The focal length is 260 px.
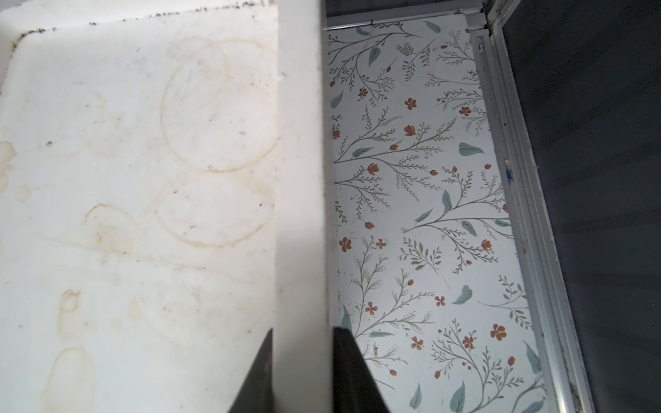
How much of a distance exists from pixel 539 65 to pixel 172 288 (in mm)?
499

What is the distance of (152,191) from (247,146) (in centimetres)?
4.7

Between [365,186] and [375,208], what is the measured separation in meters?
0.032

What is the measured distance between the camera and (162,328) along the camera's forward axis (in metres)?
0.102

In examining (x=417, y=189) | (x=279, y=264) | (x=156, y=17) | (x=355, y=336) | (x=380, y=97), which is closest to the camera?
(x=279, y=264)

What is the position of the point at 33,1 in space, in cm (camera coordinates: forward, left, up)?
(12.0, 15.5, 10.0)

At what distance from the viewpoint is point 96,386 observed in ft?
0.326

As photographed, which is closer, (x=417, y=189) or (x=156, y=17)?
(x=156, y=17)

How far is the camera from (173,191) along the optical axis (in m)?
0.110

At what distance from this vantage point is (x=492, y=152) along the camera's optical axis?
364mm

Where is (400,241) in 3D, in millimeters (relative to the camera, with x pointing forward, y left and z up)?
(346, -90, -42)

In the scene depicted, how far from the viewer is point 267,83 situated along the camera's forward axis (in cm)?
11.6

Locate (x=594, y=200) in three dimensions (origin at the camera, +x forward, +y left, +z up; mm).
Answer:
(322, -308, 7)

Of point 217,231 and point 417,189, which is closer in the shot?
point 217,231

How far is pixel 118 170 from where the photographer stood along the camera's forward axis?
0.113 metres

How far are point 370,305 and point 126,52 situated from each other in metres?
0.322

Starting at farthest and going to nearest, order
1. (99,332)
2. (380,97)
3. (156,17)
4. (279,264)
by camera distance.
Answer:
(380,97) → (156,17) → (99,332) → (279,264)

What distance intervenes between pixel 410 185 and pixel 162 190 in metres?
0.310

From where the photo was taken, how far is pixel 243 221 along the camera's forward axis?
10.7 centimetres

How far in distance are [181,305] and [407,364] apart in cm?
29.7

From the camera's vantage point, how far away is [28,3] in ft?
0.395

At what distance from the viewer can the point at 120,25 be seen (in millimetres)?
127

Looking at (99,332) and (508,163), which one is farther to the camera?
(508,163)
